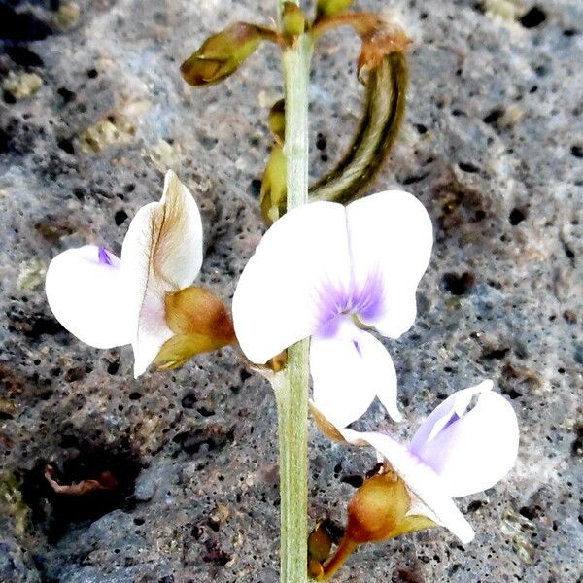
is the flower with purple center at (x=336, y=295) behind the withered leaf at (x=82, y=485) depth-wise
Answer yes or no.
no
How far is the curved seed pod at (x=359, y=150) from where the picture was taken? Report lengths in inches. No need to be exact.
Roughly 3 in from the viewpoint.
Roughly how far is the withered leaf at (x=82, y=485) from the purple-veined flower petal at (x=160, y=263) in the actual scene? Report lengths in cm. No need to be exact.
Around 2 cm.
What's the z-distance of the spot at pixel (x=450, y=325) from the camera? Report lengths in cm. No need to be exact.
The spot at pixel (x=450, y=325) sits about 10 cm away.
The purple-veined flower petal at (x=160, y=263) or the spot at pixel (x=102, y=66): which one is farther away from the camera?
The spot at pixel (x=102, y=66) sits farther back.
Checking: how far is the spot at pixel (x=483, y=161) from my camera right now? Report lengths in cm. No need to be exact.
Roughly 11 cm from the viewpoint.
